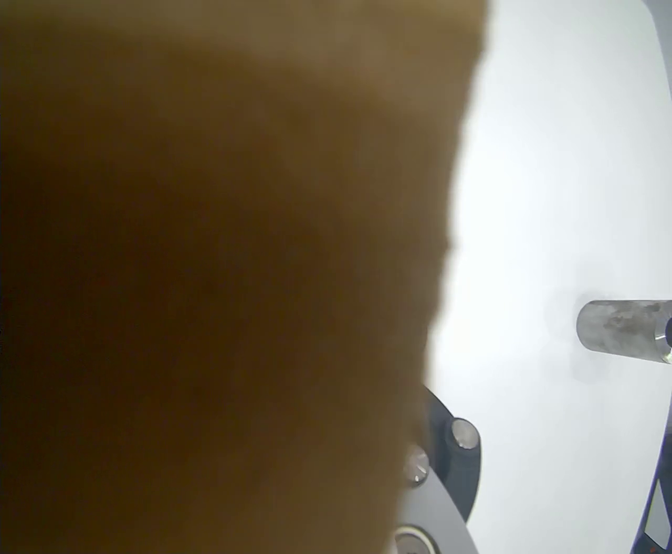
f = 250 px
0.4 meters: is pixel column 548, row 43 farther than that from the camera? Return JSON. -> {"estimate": false}
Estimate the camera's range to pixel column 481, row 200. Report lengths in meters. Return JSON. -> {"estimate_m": 0.178}
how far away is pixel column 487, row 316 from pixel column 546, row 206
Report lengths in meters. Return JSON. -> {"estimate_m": 0.097}
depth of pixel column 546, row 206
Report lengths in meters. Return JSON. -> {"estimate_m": 0.180}
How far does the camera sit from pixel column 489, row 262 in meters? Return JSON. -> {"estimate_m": 0.176}
